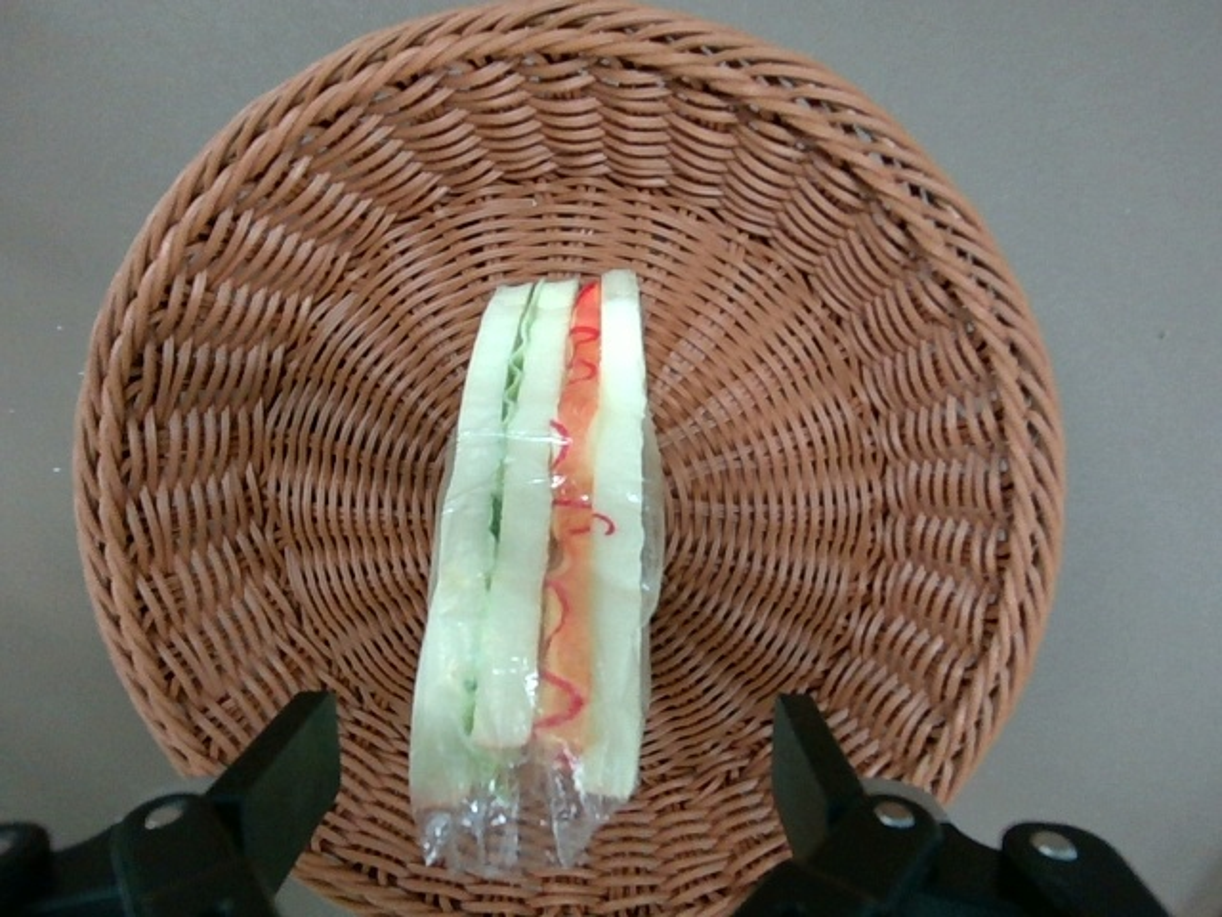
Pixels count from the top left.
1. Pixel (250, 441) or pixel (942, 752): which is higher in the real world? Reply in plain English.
The one that's higher is pixel (942, 752).
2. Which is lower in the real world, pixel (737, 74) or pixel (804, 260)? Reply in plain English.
Of pixel (737, 74) and pixel (804, 260), pixel (804, 260) is lower.
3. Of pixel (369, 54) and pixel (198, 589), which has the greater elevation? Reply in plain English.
The one that's higher is pixel (369, 54).
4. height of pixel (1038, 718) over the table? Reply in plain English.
Relative to the table, the height of pixel (1038, 718) is 0.0 inches.
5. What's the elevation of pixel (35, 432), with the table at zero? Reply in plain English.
Relative to the table, the height of pixel (35, 432) is 0.0 inches.
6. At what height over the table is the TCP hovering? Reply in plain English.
The tool tip's height over the table is 4.6 inches.
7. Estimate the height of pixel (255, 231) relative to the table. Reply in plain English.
Measured up from the table, pixel (255, 231) is at 1.7 inches.
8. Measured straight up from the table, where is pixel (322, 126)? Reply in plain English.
Measured up from the table, pixel (322, 126) is at 2.0 inches.
